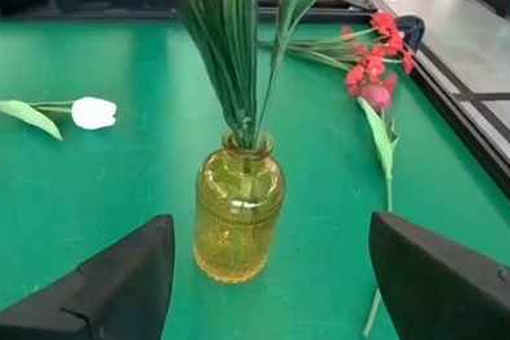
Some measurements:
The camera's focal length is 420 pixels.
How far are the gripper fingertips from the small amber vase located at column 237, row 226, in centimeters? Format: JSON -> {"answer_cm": 17.6}
